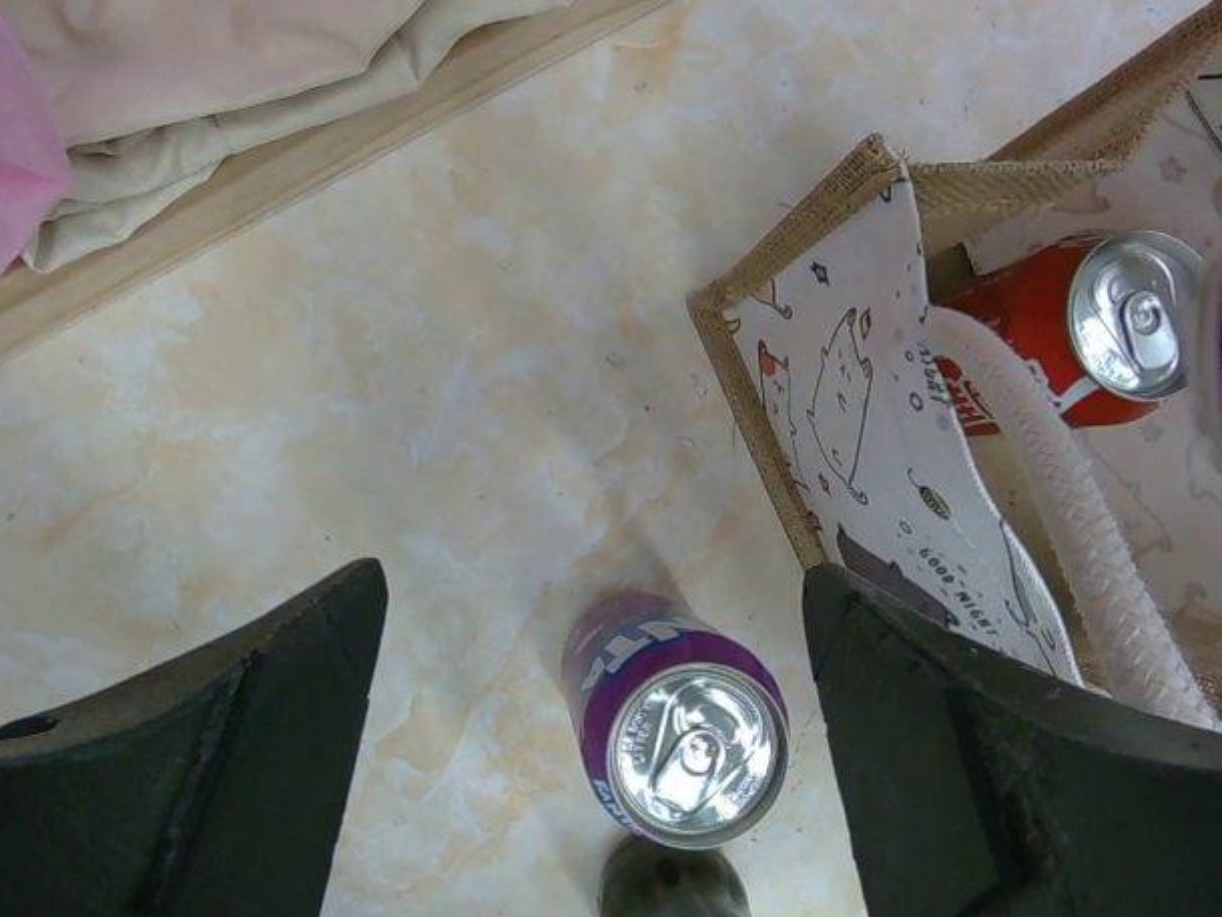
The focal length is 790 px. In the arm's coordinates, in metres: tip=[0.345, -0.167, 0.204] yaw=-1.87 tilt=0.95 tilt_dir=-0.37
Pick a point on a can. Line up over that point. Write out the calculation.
Can: at (681, 721)
Where the gripper would land: (559, 561)
Error right in the picture: about 0.031 m
Error up in the picture: about -0.043 m
Picture right, in the arm's axes = (cos(yaw), sin(yaw)) = (cos(-1.87), sin(-1.87)) = (-0.295, -0.956)
Picture up, in the arm's axes = (-sin(yaw), cos(yaw)) = (0.956, -0.295)
Move = error right * picture right + error up * picture up = 0.031 * (-0.295, -0.956) + (-0.043) * (0.956, -0.295) = (-0.050, -0.017) m
Target = tip + move = (0.345, -0.167) + (-0.050, -0.017) = (0.295, -0.184) m
Length of the move = sqrt((-0.050)^2 + (-0.017)^2) = 0.053 m
Lined up already (within 0.02 m)? 0.053 >= 0.02, so no
